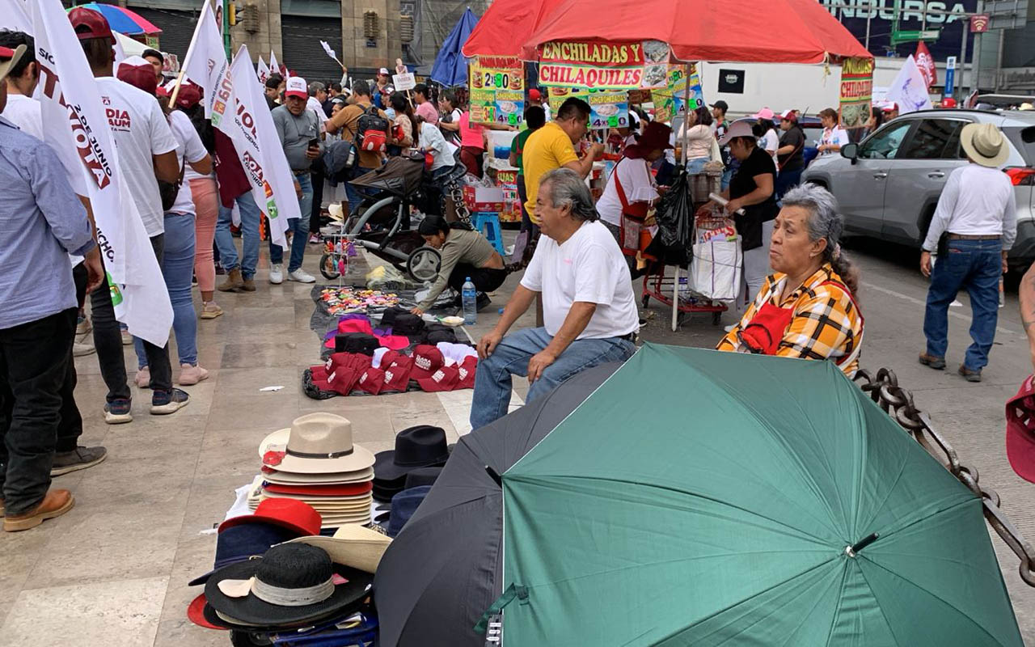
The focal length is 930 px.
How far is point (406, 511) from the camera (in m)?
3.752
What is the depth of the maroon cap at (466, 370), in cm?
659.4
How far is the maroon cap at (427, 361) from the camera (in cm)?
659.4
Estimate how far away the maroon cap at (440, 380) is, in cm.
652.3
